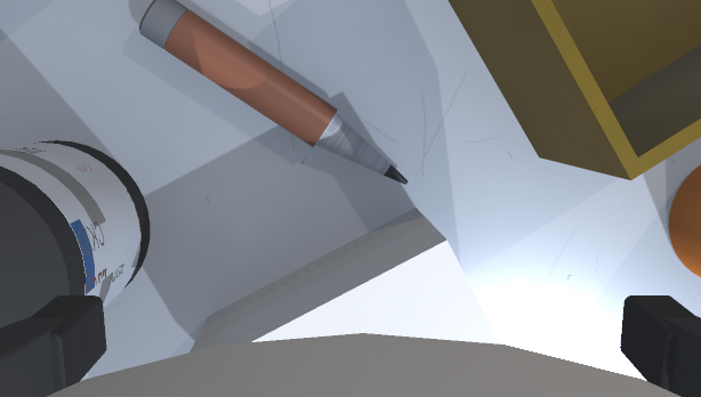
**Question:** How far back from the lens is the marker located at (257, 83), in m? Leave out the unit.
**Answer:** 0.246

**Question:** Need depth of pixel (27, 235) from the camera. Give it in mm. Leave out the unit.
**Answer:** 171

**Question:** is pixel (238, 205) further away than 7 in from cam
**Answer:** yes

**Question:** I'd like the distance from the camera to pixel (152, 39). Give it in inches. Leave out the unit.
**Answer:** 9.7

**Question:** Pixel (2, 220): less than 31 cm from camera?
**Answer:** yes

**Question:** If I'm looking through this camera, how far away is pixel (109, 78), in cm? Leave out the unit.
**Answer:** 25.9

